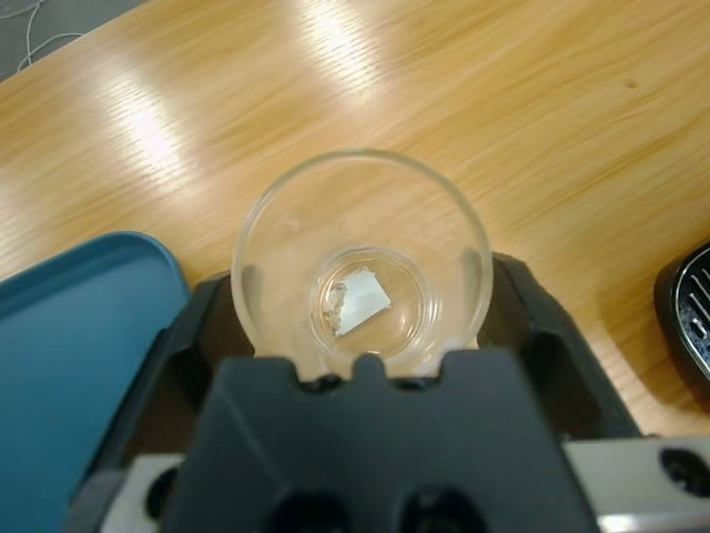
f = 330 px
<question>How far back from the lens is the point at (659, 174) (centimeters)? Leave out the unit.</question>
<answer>17.9</answer>
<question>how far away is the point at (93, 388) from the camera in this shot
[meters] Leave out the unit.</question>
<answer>0.171</answer>
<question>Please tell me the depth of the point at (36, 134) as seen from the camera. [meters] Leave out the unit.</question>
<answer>0.207</answer>
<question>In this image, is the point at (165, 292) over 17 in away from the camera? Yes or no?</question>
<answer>no</answer>
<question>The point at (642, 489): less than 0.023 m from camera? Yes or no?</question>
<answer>no</answer>
